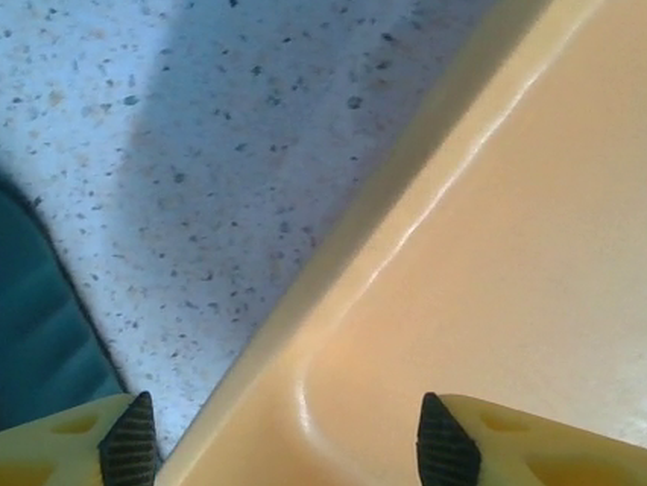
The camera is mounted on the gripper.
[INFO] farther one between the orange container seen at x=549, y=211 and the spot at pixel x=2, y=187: spot at pixel x=2, y=187
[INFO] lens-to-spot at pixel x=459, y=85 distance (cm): 13.5
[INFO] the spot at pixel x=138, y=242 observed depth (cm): 18.8
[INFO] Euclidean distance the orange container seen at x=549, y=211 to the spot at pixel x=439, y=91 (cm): 3.9
